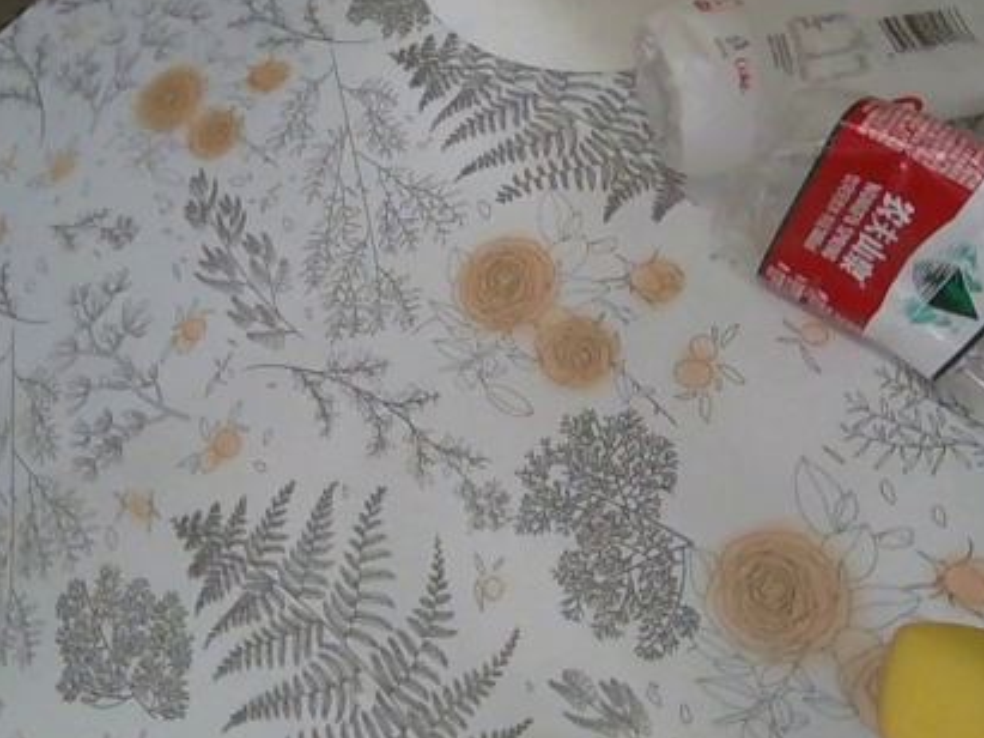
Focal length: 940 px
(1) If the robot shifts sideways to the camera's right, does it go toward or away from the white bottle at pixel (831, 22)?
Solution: toward
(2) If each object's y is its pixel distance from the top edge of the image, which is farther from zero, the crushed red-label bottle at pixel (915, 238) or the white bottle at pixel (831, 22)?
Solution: the crushed red-label bottle
